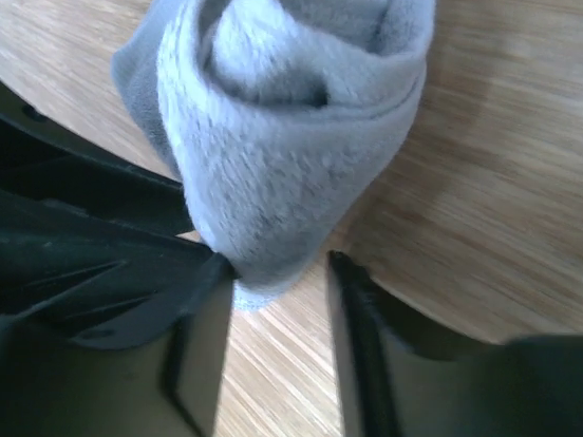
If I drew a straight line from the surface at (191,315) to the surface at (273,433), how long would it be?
About 151 mm
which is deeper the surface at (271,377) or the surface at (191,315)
The surface at (271,377)
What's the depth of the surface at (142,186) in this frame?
About 161 mm
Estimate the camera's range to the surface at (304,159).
About 94 mm
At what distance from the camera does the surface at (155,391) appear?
About 68 mm
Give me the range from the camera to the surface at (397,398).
About 64 mm
